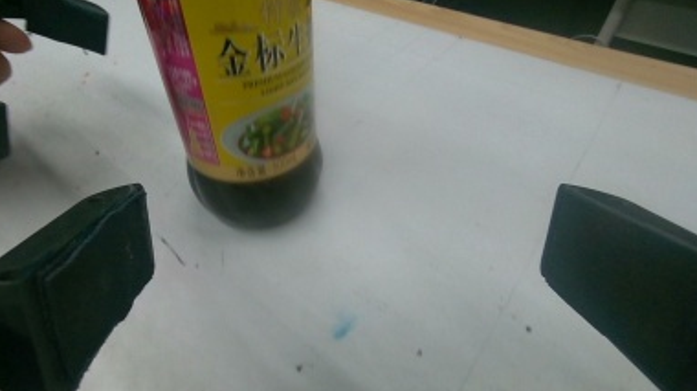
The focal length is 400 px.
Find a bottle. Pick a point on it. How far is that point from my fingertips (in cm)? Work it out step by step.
Where the fingertips would meet: at (344, 208), depth ≈ 11.2 cm
Bottle: at (244, 103), depth ≈ 14.5 cm
Forward = object depth - fingertip depth = 14.5 - 11.2 = 3.3 cm
Right of the fingertips ≈ -3.3 cm
Down from the fingertips ≈ -3.6 cm
Total distance = √(forward² + right² + down²) = √(3.3² + (-3.3)² + (-3.6)²) = 5.9 cm
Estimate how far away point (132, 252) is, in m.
0.077
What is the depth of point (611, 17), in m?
1.269
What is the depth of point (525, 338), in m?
0.152
